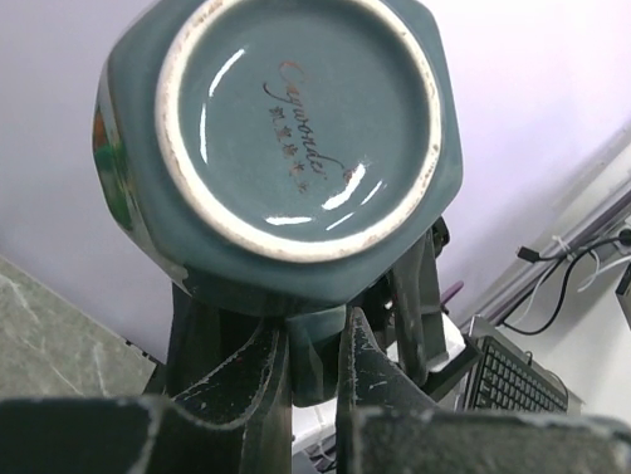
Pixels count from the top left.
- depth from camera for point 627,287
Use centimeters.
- about 57 cm
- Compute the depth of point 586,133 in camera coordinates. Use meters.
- about 0.76 m
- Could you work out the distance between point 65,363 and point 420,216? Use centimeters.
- about 63 cm
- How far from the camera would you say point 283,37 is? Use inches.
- about 4 in
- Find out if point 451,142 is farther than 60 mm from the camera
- yes
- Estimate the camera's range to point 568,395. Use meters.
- about 0.89 m
